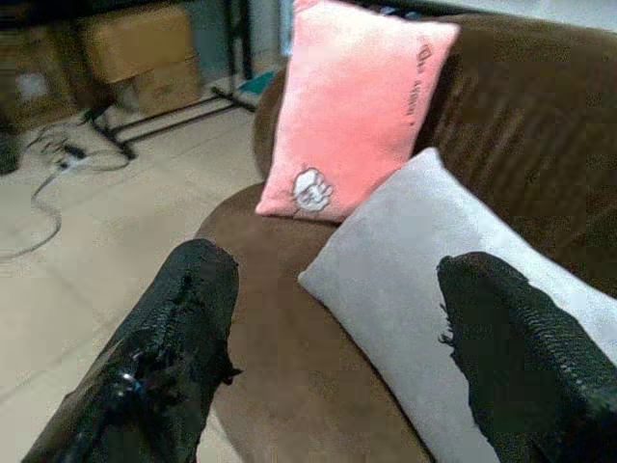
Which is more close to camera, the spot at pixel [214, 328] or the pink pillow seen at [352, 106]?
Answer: spot at pixel [214, 328]
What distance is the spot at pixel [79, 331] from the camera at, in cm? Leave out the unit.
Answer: 100.2
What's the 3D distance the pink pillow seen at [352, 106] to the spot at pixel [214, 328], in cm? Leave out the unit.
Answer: 60.5
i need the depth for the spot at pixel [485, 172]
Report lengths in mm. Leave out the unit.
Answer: 670
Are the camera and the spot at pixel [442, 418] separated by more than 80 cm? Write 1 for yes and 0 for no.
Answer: 0
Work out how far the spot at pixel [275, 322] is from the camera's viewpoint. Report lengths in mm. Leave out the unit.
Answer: 574
